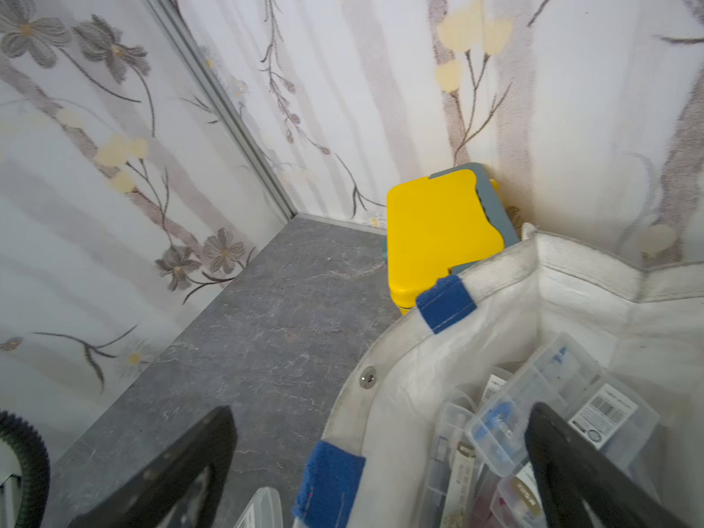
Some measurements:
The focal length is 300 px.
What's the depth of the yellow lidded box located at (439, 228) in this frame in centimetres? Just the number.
38
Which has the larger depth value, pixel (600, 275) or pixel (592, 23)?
pixel (592, 23)
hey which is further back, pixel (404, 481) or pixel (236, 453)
pixel (236, 453)
